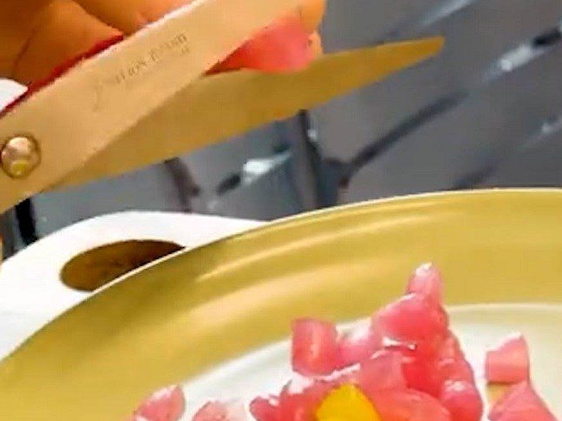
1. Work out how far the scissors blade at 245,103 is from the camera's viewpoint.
19.5 in from the camera.
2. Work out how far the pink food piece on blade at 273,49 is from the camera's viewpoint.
17.9 in from the camera.
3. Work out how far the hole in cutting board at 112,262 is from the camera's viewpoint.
22.8 in from the camera.
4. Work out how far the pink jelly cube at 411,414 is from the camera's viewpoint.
16.7 in from the camera.
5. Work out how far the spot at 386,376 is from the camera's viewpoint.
16.9 in from the camera.
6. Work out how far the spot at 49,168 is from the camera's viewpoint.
17.1 in from the camera.
